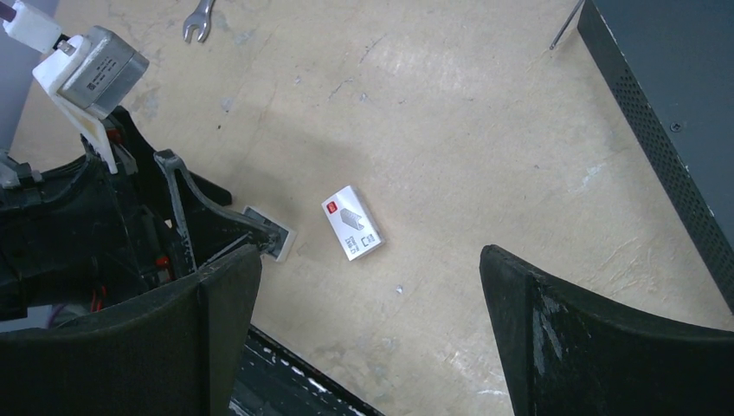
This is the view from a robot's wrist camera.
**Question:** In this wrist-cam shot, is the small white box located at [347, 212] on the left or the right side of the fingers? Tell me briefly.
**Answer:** In this image, the small white box located at [347, 212] sits on the gripper's left.

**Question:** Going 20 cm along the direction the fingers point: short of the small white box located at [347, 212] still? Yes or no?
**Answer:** No.

